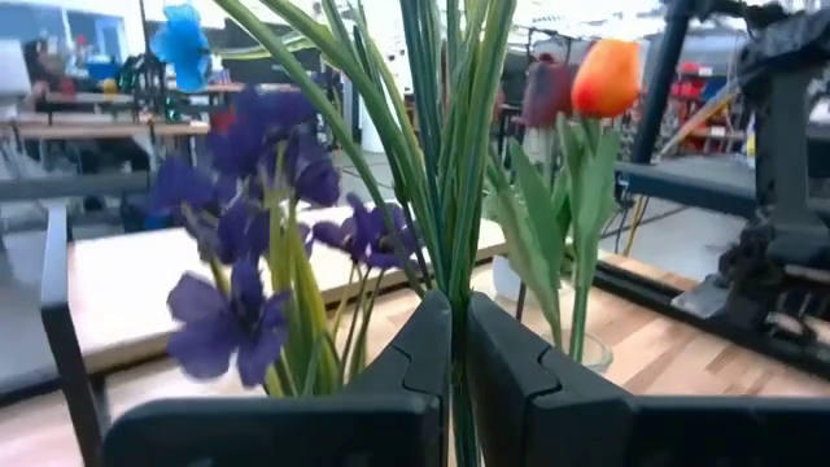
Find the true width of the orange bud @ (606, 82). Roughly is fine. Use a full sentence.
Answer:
Side to side, the width of the orange bud @ (606, 82) is about 3 cm.
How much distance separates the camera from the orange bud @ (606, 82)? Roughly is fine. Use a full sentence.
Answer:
From the look of it, the orange bud @ (606, 82) is 23 cm from the camera.
